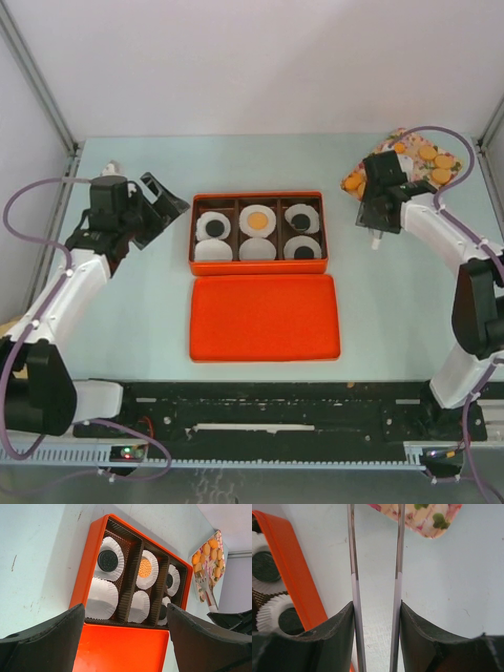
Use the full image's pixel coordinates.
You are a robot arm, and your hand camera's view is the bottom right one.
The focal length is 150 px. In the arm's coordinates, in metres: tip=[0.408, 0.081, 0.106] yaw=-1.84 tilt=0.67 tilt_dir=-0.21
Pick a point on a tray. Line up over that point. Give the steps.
Tray: pixel (425, 519)
Going straight down, the gripper lands at: (380, 585)
Gap right in the image ≈ 0.064 m
Gap up in the image ≈ 0.096 m
Image right, in the arm's axes = (cos(yaw), sin(yaw)) = (cos(-1.84), sin(-1.84)) = (-0.266, -0.964)
Image up, in the arm's axes = (-sin(yaw), cos(yaw)) = (0.964, -0.266)
Move = gap right × image right + gap up × image up = 0.064 × (-0.266, -0.964) + 0.096 × (0.964, -0.266) = (0.076, -0.087) m
Goal = tip + move = (0.408, 0.081) + (0.076, -0.087) = (0.484, -0.006) m
Distance to move = √(0.076² + (-0.087)²) = 0.116 m
Already lined up (within 0.02 m)? 0.116 ≥ 0.02, so no
